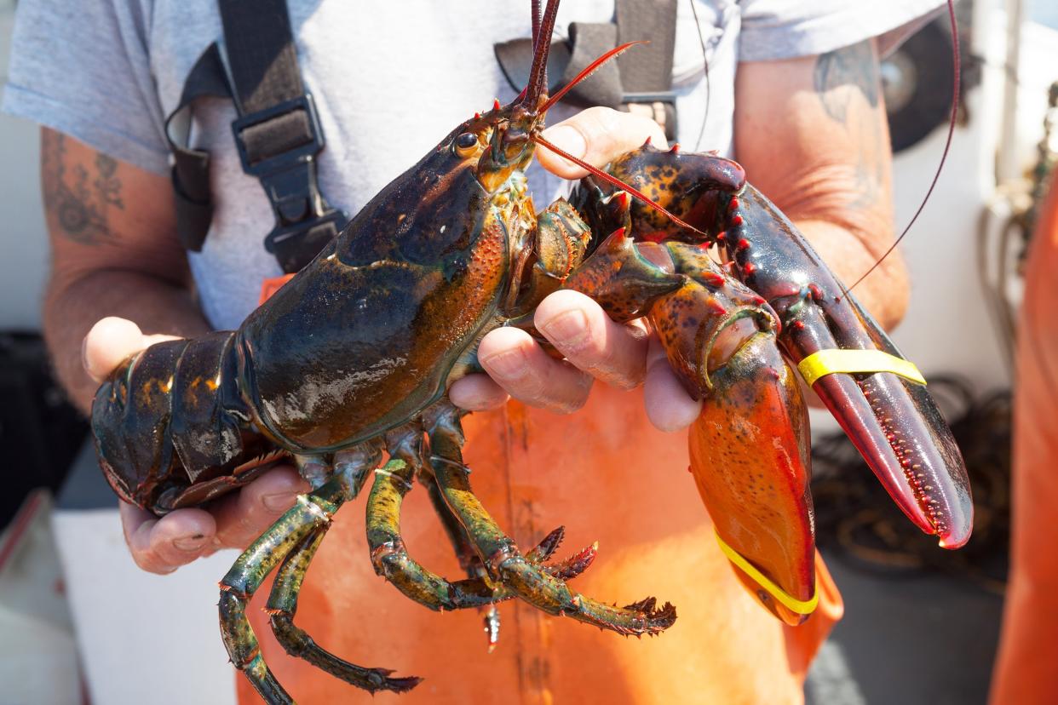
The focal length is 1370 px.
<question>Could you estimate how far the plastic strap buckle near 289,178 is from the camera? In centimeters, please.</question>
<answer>around 62.9 cm</answer>
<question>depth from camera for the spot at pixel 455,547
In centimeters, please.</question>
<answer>around 59.7 cm</answer>
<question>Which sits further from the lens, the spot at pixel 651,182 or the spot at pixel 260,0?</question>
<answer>the spot at pixel 260,0</answer>
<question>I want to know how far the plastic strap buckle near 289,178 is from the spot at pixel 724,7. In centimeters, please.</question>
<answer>around 22.3 cm</answer>
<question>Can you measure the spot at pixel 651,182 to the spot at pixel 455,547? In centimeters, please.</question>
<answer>around 18.0 cm</answer>
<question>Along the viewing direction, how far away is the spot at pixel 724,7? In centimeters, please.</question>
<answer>around 65.9 cm</answer>
